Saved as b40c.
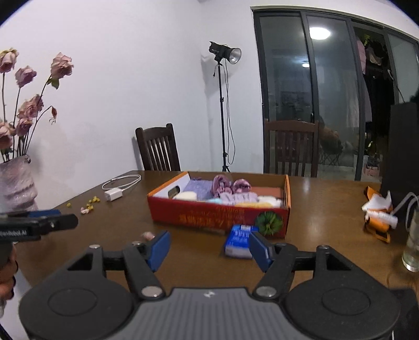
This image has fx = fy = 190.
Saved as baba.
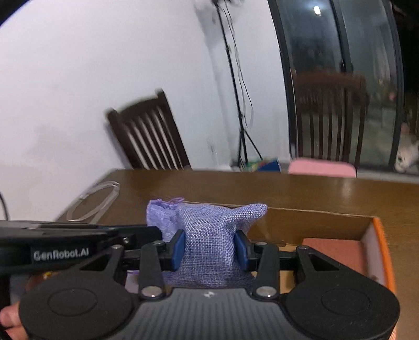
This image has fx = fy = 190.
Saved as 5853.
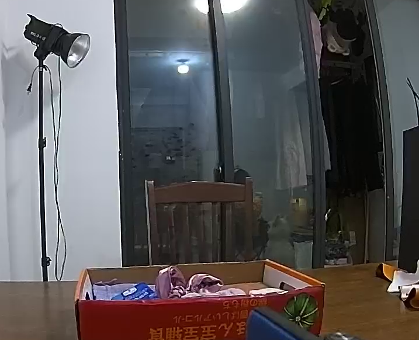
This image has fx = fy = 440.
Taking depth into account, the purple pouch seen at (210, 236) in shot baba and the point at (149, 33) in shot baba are 115 cm apart.
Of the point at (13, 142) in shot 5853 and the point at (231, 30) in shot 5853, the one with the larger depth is the point at (231, 30) in shot 5853.
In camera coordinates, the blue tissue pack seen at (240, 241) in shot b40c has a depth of 34 cm.
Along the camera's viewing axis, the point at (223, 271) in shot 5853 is 76 cm out.
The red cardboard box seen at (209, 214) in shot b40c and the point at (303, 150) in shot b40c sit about 117 cm from each other.
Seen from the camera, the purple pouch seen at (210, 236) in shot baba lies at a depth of 12 cm.
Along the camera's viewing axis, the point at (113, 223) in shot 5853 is 219 cm out.
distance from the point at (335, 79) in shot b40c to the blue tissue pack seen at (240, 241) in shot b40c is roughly 219 cm
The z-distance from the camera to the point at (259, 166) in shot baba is 150 cm.
